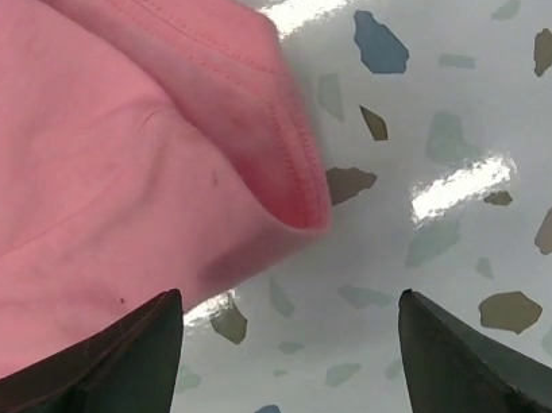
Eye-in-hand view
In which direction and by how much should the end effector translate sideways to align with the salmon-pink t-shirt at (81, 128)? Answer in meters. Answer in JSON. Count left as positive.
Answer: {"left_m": 0.064}
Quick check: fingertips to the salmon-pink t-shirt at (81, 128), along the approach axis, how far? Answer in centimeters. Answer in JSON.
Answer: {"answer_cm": 4.8}
